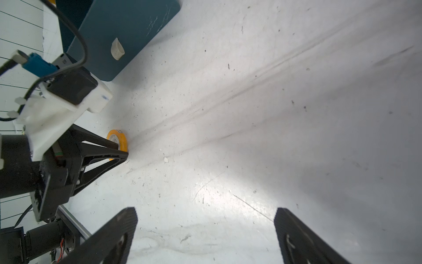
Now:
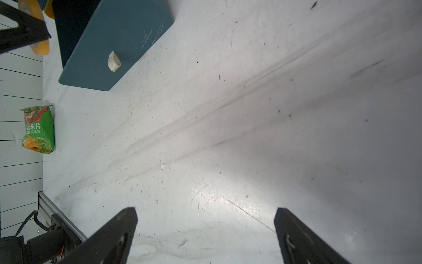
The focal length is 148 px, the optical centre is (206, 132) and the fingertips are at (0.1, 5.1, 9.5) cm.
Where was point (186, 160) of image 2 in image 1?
[191, 153]
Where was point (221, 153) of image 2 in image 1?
[228, 146]
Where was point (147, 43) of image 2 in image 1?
[152, 31]
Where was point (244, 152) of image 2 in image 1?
[253, 146]
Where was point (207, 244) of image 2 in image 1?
[211, 240]
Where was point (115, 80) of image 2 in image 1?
[118, 69]
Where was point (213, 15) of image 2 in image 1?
[223, 0]
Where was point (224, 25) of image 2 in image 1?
[235, 10]
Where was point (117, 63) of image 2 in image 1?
[120, 51]
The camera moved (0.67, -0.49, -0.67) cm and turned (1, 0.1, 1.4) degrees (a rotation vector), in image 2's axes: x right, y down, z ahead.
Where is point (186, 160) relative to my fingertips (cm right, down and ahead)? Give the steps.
Same point in image 1: (191, 153)
Lens distortion: small
Corrected for the turn = (191, 153) rotated by (-1, -0.1, -1.4) degrees = (191, 156)
Parallax in x = 191 - 186 = 5 px, too small to triangulate
Depth by eye ≈ 17.7 cm
Right of the camera = (x - centre x) × depth / focal length = (186 - 206) × 17.7 / 148 = -2.4 cm
Down from the camera = (y - centre y) × depth / focal length = (160 - 132) × 17.7 / 148 = 3.3 cm
From the fingertips = (right, down, depth) - fingertips = (-2.4, 3.3, 17.7) - (0.1, 5.1, 9.5) = (-2.5, -1.8, 8.2) cm
Would the fingertips close on that exact spot? no
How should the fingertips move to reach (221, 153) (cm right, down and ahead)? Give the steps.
Same point in image 1: (228, 146)
Lens distortion: small
Corrected for the turn = (228, 146) rotated by (-1, -0.1, -1.4) degrees = (228, 148)
Parallax in x = 228 - 221 = 7 px, too small to triangulate
Depth by eye ≈ 15.2 cm
Right of the camera ≈ 1.6 cm
Down from the camera ≈ 2.0 cm
From the fingertips = (right, down, depth) - fingertips = (1.6, 2.0, 15.2) - (0.1, 5.1, 9.5) = (1.5, -3.1, 5.7) cm
Would the fingertips close on that exact spot? no
